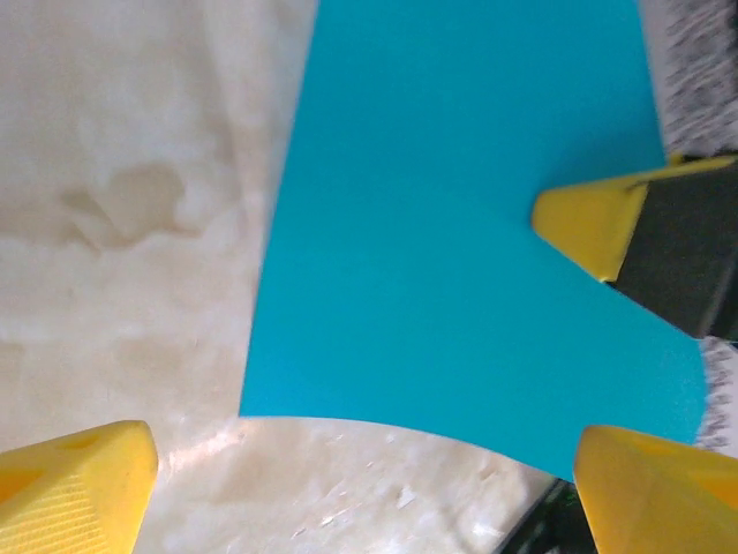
Which object lies further away from the lens, the spot at x=55, y=227 or the spot at x=612, y=147? -> the spot at x=612, y=147
Depth to the spot at x=424, y=96, please. (Unit: centimetres) -> approx. 18.5 centimetres
Which one is more distant from the lens: the spot at x=441, y=49 or the spot at x=693, y=231? -> the spot at x=441, y=49
Give me the depth of the spot at x=52, y=399. (Unit: centimetres) -> approx. 13.6 centimetres
Camera distance of the spot at x=546, y=112 (centimetres)? -> approx. 17.8 centimetres
